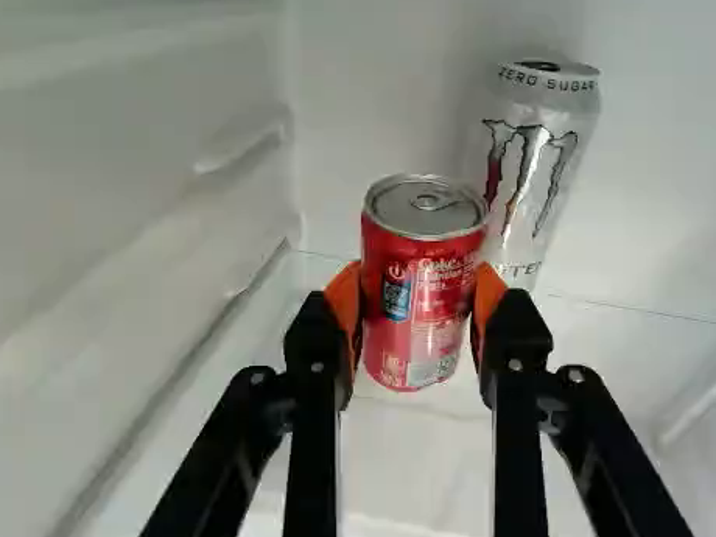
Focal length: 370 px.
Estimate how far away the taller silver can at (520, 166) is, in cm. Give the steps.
Actual size ≈ 5.0 cm
Edges: (485, 156), (573, 183)
Size in the image = √((573 − 485)² + (183 − 156)²) = 92 px
Depth = focal length × actual size / size in the image = 370 × 5.0 / 92 = 20.1 cm
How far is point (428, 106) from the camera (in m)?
0.253
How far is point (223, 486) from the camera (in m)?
0.095
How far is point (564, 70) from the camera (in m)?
0.186
